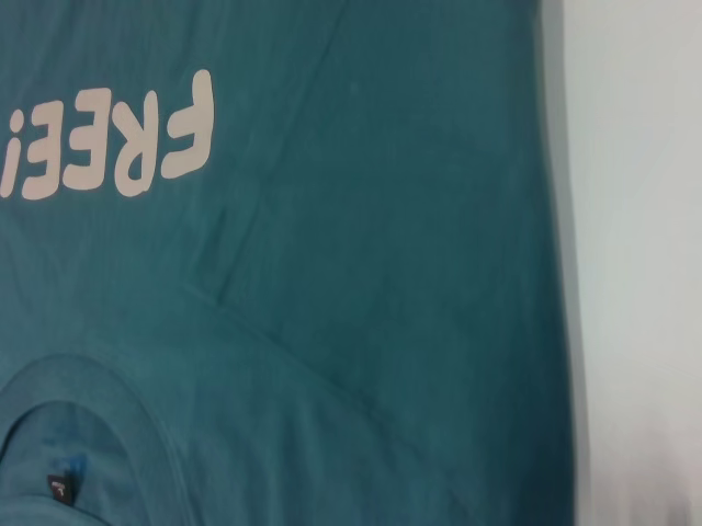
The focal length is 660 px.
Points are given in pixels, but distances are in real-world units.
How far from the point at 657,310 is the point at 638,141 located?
0.169 ft

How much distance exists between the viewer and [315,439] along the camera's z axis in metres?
0.257

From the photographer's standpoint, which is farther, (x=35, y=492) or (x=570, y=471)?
(x=35, y=492)

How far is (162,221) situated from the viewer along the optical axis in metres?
0.320

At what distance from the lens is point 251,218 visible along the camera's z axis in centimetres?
28.7

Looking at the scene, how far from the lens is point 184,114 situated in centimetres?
31.9

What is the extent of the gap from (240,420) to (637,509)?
0.156 metres

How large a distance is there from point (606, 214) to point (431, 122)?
71 millimetres

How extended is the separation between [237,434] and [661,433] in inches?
6.48

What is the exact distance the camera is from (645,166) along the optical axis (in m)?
0.202

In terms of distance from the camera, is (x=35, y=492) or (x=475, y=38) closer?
(x=475, y=38)

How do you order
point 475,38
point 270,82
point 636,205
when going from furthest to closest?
point 270,82 > point 475,38 > point 636,205

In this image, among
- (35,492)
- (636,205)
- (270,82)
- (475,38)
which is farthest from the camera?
(35,492)

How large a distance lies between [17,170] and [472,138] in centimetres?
29.3

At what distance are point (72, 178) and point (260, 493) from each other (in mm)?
205

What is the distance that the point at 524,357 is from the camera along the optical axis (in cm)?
21.6

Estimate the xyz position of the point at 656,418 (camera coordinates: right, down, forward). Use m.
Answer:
(0.086, 0.044, 0.194)

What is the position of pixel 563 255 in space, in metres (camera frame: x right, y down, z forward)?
(0.066, -0.003, 0.213)

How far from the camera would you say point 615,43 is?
0.692 feet

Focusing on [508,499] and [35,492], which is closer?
[508,499]

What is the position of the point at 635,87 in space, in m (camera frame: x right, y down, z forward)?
(0.085, -0.055, 0.206)

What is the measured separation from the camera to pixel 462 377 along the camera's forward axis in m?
0.227

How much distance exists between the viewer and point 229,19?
30.9 cm
